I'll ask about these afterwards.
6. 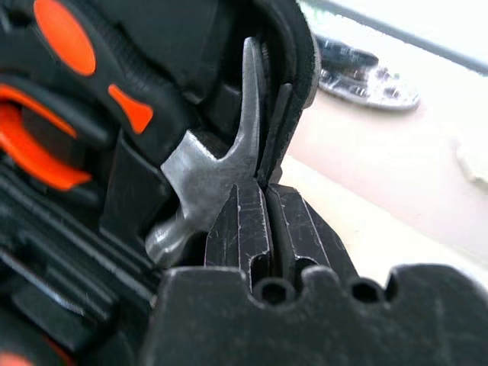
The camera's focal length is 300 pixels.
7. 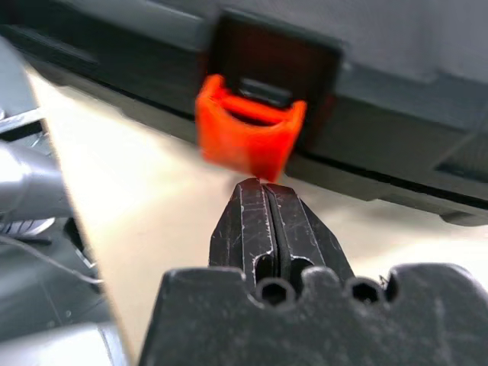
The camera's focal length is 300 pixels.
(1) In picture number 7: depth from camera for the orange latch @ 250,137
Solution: Approximately 7.6 cm.
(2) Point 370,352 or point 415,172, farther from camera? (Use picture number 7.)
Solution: Point 415,172, it's more distant.
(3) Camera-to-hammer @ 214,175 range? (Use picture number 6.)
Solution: It's roughly 11.3 cm from the lens.
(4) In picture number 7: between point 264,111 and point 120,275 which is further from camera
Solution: Point 120,275 is deeper.
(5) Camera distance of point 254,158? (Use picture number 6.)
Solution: Roughly 10.6 cm from the viewpoint.
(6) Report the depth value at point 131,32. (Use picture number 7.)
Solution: Approximately 7.7 cm.
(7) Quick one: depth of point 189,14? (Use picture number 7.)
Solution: It's roughly 7.5 cm from the lens.
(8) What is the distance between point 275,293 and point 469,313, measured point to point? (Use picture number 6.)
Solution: My estimate is 3.5 cm.
